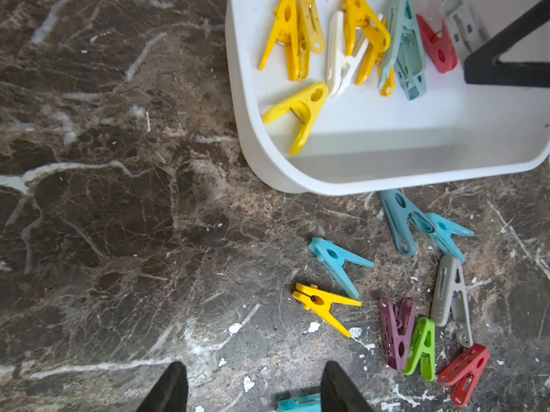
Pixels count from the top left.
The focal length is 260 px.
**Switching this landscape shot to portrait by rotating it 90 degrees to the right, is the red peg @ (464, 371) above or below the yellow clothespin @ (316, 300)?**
below

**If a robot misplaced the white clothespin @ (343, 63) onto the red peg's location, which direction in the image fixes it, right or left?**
left

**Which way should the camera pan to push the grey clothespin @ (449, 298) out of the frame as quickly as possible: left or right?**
left

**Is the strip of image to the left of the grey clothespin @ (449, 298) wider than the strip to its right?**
yes

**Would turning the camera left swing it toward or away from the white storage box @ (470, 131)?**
away from

